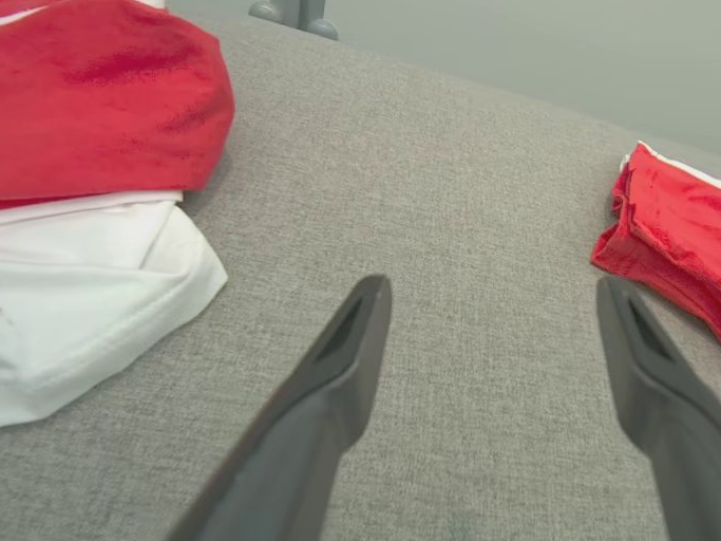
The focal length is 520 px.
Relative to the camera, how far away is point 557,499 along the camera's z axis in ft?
0.517

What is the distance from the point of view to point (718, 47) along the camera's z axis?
54.4 centimetres

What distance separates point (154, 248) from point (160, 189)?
25 mm

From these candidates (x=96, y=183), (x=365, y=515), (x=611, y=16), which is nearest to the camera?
(x=365, y=515)

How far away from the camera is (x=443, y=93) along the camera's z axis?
33.1 centimetres

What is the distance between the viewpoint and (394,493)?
155 mm

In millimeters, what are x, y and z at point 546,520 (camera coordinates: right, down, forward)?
(57, 79, 154)

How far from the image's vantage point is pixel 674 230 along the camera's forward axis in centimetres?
22.5

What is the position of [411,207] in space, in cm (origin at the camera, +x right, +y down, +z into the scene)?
(2.3, -2.9, 23.4)

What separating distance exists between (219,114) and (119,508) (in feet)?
0.442

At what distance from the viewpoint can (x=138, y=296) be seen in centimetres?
16.4

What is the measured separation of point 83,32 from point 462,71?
0.524 m

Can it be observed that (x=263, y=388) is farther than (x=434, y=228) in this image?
No

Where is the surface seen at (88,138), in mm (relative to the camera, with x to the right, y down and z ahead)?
(-87, -43, 188)

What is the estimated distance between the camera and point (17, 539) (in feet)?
0.467

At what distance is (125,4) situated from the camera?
18.8 centimetres

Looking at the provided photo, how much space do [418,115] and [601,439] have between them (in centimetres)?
20.3

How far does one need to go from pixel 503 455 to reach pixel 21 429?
0.137 meters

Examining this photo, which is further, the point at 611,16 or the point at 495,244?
the point at 611,16

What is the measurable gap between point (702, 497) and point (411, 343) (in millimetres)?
132

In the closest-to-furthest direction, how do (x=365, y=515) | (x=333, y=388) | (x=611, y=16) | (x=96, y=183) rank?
(x=333, y=388)
(x=365, y=515)
(x=96, y=183)
(x=611, y=16)

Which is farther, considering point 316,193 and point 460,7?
point 460,7

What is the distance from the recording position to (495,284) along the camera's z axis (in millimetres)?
210
